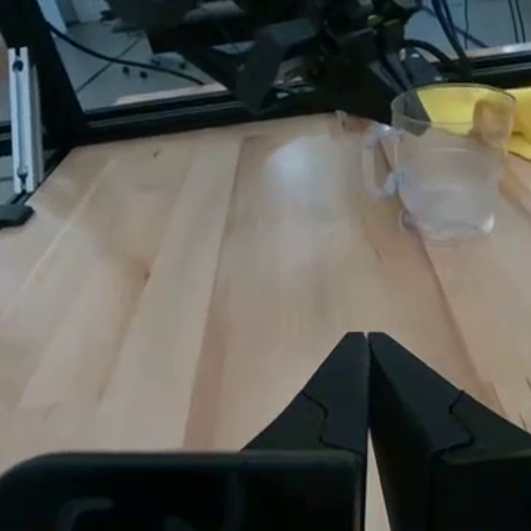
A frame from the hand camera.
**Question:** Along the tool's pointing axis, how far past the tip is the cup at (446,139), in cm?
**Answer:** Estimated 19.1 cm.

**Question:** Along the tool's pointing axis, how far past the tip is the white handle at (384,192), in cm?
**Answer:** Estimated 27.2 cm.

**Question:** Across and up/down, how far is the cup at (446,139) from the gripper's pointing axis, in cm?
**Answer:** Shift 5.9 cm right and 2.8 cm up.

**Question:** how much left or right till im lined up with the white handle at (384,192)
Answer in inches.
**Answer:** 1.3 in right.

